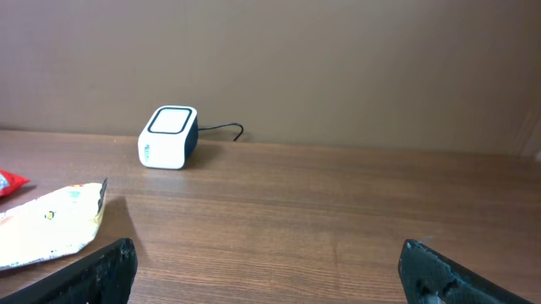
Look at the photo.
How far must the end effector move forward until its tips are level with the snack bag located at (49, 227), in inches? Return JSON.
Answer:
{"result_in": 6.8}
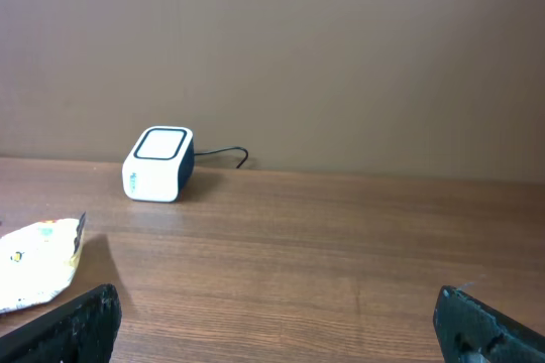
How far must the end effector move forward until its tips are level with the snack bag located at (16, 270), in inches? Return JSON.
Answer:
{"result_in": 6.8}
